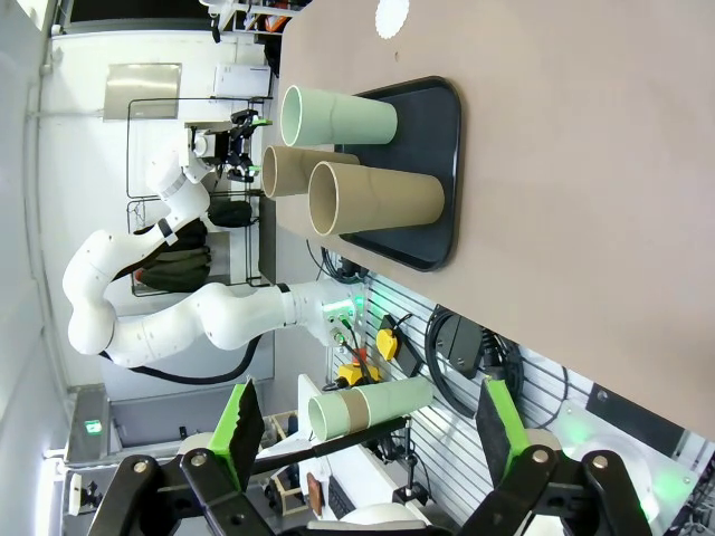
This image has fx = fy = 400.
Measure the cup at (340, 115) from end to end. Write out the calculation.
Real size ≈ 17.2 cm
Endpoints: (280, 115), (396, 115)
Apparent size = 396 − 280 = 116 px
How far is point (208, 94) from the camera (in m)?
3.813
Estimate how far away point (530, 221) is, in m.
0.392
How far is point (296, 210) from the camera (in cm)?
98.1
